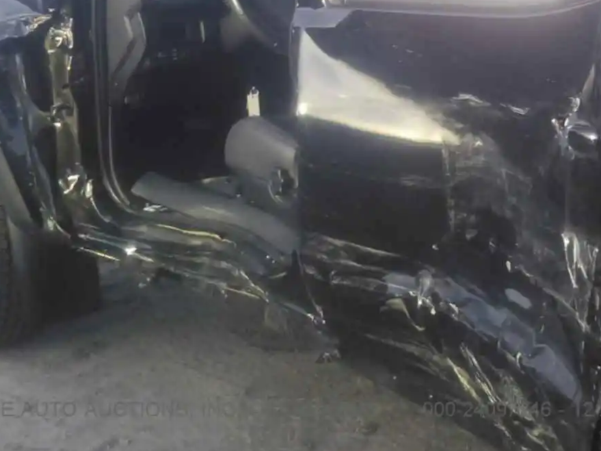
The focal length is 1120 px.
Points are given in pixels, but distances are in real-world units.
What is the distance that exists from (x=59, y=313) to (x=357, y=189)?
6.43ft

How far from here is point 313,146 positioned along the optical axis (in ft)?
8.83

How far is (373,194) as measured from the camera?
2.57m

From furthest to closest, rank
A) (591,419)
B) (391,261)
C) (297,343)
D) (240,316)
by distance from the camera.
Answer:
(240,316) > (297,343) > (391,261) > (591,419)

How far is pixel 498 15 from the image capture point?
227cm

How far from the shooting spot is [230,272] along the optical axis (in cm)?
319

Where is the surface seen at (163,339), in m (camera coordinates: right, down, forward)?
(-0.51, 0.43, 4.29)

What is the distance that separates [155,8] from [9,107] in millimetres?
564

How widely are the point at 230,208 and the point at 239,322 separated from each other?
3.59ft

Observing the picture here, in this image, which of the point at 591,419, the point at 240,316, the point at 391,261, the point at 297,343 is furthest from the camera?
the point at 240,316

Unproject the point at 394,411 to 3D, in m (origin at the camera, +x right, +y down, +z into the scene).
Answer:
(0.31, 0.61, 3.71)

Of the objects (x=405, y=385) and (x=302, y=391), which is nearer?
(x=405, y=385)

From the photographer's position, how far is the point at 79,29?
361 centimetres

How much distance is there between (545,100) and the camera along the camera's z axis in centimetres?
214

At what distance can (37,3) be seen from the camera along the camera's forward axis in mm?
3724

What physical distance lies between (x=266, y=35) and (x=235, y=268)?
98 cm

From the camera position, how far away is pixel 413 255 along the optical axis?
8.29ft

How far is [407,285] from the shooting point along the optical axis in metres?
2.55

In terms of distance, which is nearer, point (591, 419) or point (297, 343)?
point (591, 419)

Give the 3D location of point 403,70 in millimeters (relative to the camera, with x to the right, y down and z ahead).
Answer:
(228, -344, 2462)

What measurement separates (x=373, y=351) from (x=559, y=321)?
0.66m

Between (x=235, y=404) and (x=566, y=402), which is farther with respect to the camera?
(x=235, y=404)

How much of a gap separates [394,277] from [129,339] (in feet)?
6.37
